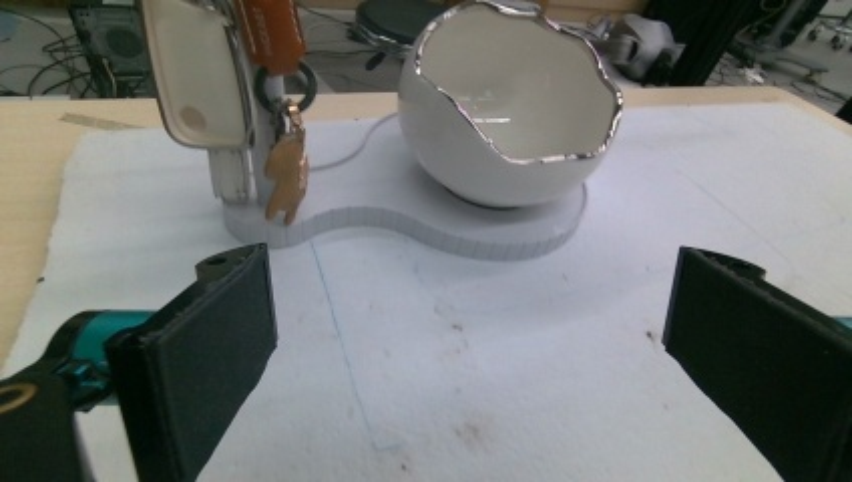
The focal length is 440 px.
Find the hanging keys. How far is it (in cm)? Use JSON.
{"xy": [284, 175], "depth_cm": 22.2}
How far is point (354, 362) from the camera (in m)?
0.21
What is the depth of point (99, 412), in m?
0.17
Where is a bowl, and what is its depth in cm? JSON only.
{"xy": [507, 111], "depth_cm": 31.8}
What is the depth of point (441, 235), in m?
0.27
